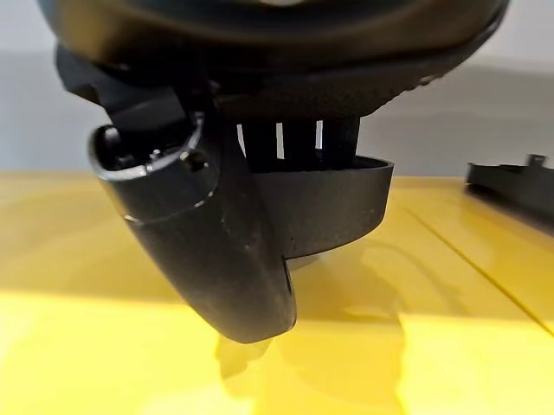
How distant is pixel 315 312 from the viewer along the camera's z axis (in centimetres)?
14.0

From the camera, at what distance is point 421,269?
0.173 m

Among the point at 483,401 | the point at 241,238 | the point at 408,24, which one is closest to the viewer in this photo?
the point at 408,24

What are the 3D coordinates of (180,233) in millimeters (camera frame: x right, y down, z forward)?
(-23, 4, 62)

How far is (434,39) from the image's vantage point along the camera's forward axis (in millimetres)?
50

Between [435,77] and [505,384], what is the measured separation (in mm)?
121

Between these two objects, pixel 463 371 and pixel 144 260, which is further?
pixel 144 260

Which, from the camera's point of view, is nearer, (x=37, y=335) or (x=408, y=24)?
(x=408, y=24)

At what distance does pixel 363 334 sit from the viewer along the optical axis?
127 mm

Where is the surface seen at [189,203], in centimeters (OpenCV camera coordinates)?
(-2.0, -0.3, 5.9)

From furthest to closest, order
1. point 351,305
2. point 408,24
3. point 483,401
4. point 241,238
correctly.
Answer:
point 351,305 > point 483,401 > point 241,238 > point 408,24

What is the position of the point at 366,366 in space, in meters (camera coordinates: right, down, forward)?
(0.038, 0.064, 0.111)

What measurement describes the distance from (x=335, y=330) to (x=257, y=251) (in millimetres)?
82

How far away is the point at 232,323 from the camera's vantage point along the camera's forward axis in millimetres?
81

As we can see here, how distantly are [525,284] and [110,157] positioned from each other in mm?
224

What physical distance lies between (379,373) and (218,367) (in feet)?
0.220

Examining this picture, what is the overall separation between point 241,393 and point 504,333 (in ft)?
0.423

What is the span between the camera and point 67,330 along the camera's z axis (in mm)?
135

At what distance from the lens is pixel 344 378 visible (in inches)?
4.20

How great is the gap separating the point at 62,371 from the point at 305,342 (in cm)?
10.9

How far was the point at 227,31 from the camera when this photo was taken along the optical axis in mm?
48

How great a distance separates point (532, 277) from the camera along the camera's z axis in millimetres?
166

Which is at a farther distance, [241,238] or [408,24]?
[241,238]
